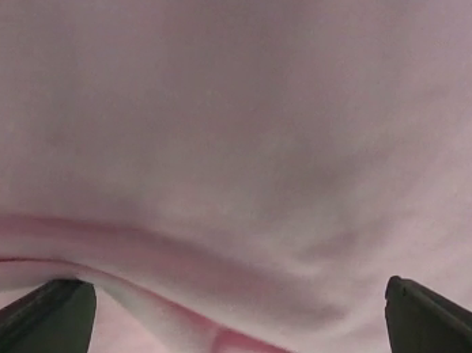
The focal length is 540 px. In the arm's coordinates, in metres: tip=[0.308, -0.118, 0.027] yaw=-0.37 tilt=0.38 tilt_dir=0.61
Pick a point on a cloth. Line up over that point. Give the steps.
Cloth: at (231, 110)
Where the gripper would land: (228, 258)
Error right in the image ≈ 0.001 m
Error up in the image ≈ 0.047 m
Image right, in the arm's axes = (cos(yaw), sin(yaw)) = (cos(-0.37), sin(-0.37)) = (0.932, -0.362)
Image up, in the arm's axes = (-sin(yaw), cos(yaw)) = (0.362, 0.932)
Move = error right × image right + error up × image up = 0.001 × (0.932, -0.362) + 0.047 × (0.362, 0.932) = (0.018, 0.043) m
Target = tip + move = (0.308, -0.118) + (0.018, 0.043) = (0.326, -0.075) m
Distance to move = √(0.018² + 0.043²) = 0.047 m
Lined up already (within 0.02 m)? 0.047 ≥ 0.02, so no
